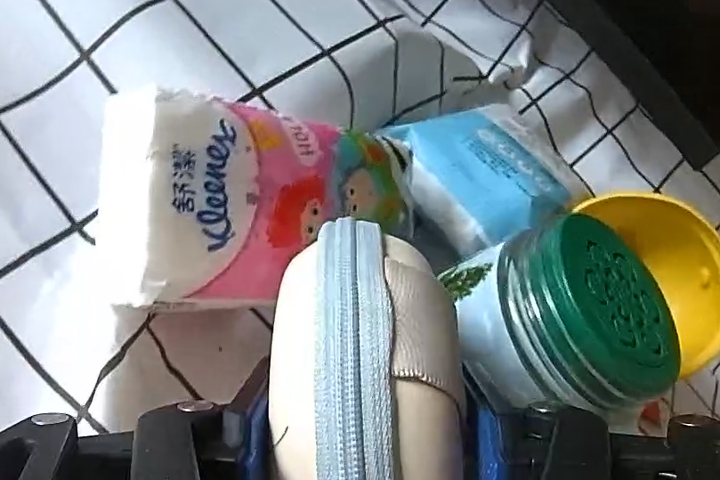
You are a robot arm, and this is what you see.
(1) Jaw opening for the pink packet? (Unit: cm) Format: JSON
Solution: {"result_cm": 5.3}
